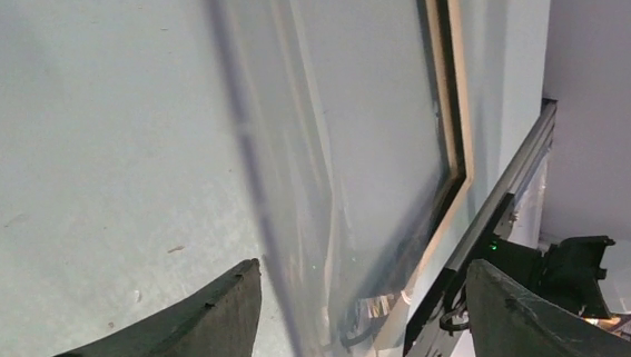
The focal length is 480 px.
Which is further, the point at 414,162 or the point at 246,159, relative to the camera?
the point at 414,162

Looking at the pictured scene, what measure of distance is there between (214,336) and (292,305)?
174 millimetres

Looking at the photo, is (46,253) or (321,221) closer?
(46,253)

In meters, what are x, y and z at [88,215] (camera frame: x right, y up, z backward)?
(-0.075, -0.013, -0.168)

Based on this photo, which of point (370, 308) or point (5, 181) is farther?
point (370, 308)

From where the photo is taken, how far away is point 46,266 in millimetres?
160

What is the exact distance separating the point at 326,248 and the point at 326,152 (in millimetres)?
60

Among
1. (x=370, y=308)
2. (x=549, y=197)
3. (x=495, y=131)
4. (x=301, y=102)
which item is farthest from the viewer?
(x=549, y=197)

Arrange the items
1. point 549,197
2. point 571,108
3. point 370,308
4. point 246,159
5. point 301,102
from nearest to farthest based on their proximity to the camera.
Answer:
point 246,159, point 301,102, point 370,308, point 571,108, point 549,197

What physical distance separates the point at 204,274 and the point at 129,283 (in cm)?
3.6

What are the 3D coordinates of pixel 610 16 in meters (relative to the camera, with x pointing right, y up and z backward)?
(0.388, 0.215, -0.601)

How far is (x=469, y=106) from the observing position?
0.429m

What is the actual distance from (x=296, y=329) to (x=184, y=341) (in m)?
0.204

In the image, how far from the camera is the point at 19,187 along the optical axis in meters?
0.150

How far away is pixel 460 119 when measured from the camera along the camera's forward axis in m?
0.386

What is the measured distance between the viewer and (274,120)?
229mm

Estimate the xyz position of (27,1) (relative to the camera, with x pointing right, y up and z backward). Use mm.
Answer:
(-78, 48, -142)

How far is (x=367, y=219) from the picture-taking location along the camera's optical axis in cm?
32.3

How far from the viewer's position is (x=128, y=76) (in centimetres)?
16.9

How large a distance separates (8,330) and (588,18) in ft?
2.317

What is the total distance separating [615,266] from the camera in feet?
1.448

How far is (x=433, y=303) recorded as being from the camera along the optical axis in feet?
1.559

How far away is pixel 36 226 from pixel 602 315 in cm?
49.7
